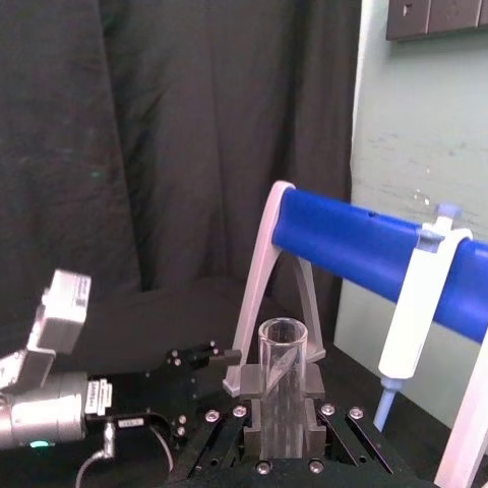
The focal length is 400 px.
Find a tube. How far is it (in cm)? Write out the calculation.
Location: (282, 336)
Edge pixels: (261, 388), (304, 388)
Apparent size = 304 - 261 = 43 px
Physical size ≈ 1.5 cm
Distance from the camera = focal length * physical size / apparent size = 400 * 1.5 / 43 = 14.0 cm
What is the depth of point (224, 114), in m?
0.768
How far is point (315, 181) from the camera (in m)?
0.896
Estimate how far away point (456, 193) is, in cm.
72.4
